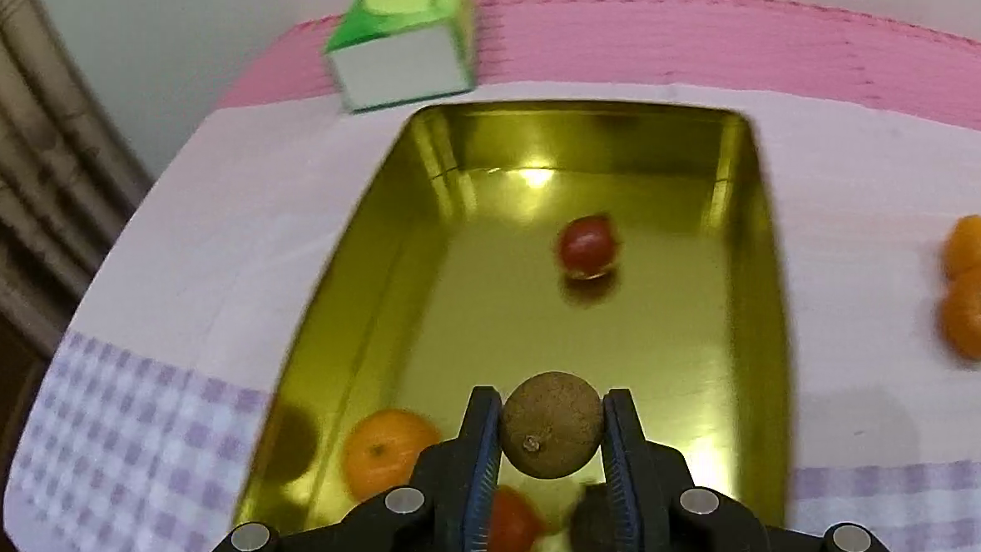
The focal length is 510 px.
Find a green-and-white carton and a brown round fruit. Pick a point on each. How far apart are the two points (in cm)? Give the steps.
Green-and-white carton: at (404, 41), depth ≈ 31.3 cm
Brown round fruit: at (552, 413), depth ≈ 10.8 cm
Gap in the image plane ≈ 20.9 cm
Depth gap = 31.3 - 10.8 = 20.5 cm
Total distance = √(gap in the image plane² + depth gap²) = √(20.9² + 20.5²) = 29.3 cm
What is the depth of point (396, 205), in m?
0.250
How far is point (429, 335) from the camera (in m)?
0.231
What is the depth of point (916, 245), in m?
0.229
